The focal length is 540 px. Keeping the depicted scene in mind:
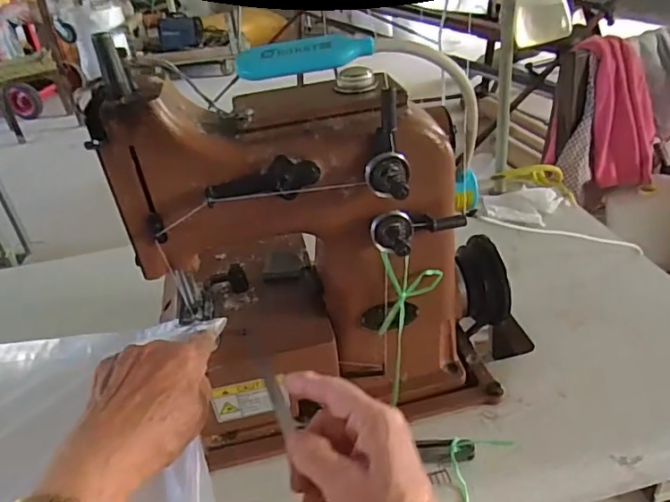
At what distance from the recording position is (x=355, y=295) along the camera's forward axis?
0.451 metres

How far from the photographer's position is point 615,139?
105.7 cm

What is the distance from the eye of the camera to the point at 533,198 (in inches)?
30.33

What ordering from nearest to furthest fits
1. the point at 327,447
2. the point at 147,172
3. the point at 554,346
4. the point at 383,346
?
the point at 327,447
the point at 147,172
the point at 383,346
the point at 554,346

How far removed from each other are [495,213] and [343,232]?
16.25 inches

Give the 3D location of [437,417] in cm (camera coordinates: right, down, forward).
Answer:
(9.4, 15.2, 48.8)

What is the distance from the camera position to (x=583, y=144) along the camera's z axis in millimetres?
1073

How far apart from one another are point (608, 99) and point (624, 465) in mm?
829

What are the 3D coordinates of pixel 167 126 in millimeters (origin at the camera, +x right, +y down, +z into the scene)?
(-111, -83, 362)

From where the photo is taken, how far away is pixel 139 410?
33.9cm

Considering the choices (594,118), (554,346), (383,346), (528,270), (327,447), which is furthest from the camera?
(594,118)

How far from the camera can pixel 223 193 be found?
37.6 centimetres

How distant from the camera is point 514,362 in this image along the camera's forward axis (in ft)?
1.728

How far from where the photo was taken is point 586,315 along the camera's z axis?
1.818 feet

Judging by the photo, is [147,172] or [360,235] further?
[360,235]

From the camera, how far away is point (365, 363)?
1.578 feet

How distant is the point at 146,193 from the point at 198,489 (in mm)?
203

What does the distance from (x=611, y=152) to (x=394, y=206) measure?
0.849 meters

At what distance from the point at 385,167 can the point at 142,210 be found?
174 millimetres

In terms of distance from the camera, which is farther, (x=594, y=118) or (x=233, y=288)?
(x=594, y=118)

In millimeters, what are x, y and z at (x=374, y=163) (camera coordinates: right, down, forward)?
(28, -62, 379)

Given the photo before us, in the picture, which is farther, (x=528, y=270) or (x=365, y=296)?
(x=528, y=270)

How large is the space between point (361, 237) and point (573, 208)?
0.472 meters
